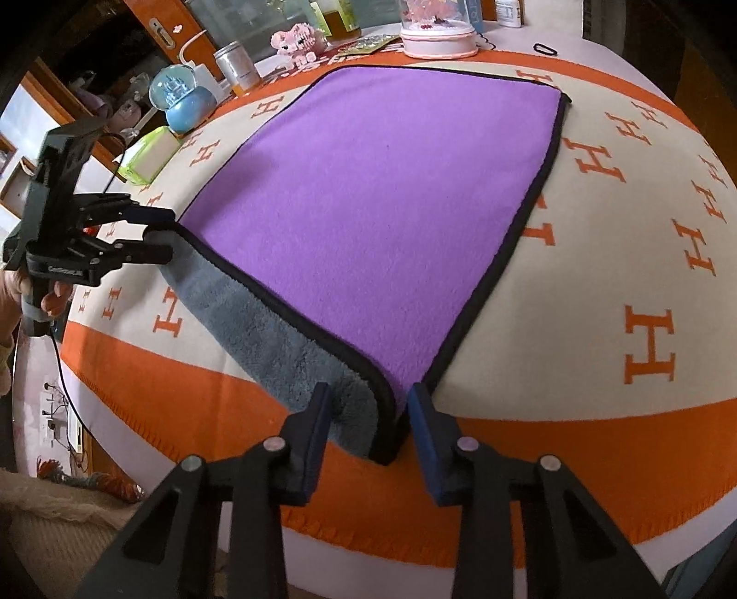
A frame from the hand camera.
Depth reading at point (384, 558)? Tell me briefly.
Roughly 0.104 m.
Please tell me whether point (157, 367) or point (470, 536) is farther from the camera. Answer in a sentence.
The farther one is point (157, 367).
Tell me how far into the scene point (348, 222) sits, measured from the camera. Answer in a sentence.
I'd say 0.171 m.
